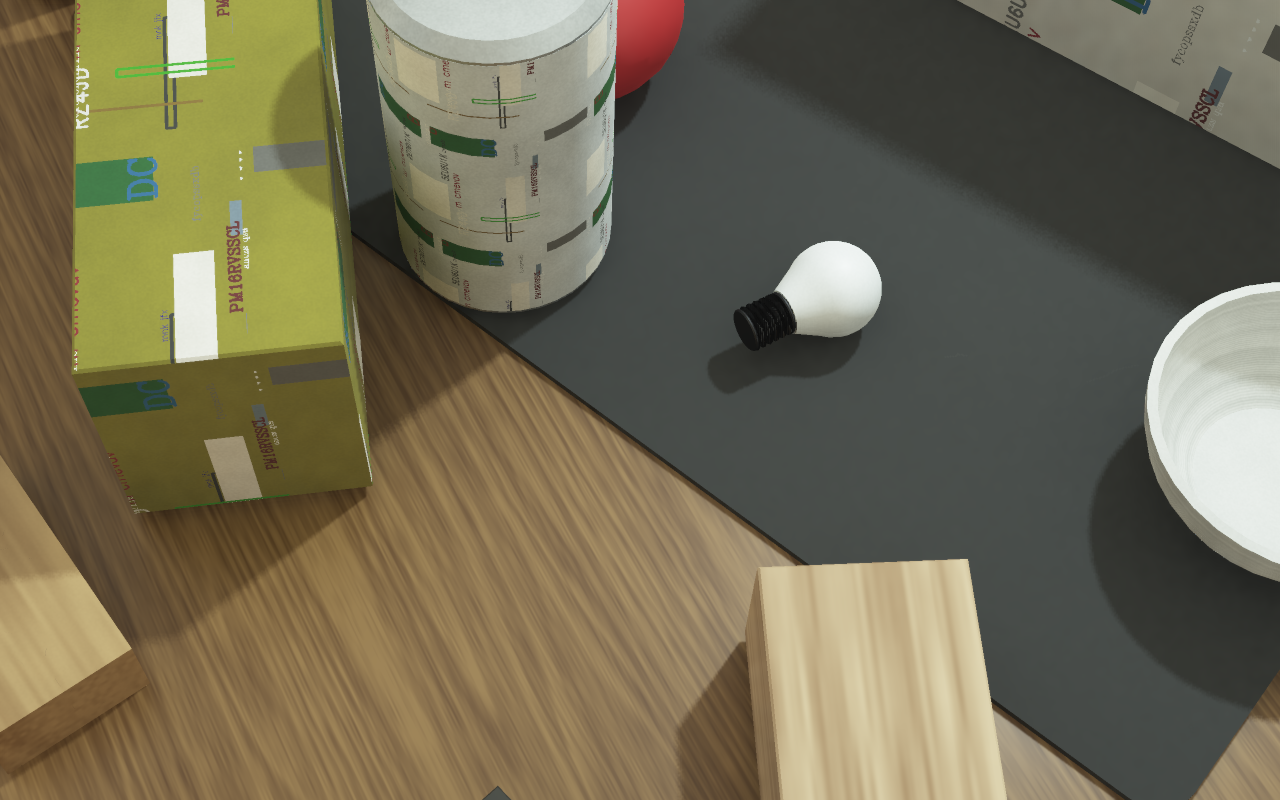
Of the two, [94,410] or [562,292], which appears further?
[562,292]

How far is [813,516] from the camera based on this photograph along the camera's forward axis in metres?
0.53

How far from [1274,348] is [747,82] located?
190mm

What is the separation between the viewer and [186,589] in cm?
51.8

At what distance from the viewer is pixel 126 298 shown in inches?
18.55

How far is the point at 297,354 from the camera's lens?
468 millimetres

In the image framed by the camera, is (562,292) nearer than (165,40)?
No

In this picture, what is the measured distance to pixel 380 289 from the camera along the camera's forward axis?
1.874 feet

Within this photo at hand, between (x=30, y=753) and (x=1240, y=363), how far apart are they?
1.181 feet

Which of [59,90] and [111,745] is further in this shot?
[59,90]

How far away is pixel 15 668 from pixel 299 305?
12.1 cm

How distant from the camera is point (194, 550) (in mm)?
524

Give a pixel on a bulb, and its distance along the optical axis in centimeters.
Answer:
(815,297), 54.3 centimeters

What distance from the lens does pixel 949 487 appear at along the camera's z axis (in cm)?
53.9

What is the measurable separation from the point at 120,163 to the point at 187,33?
0.05m

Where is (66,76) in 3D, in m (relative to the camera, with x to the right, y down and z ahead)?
(-0.190, -0.107, 0.610)

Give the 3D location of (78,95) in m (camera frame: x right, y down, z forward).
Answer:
(-0.153, -0.083, 0.504)

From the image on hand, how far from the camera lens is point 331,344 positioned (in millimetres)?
467
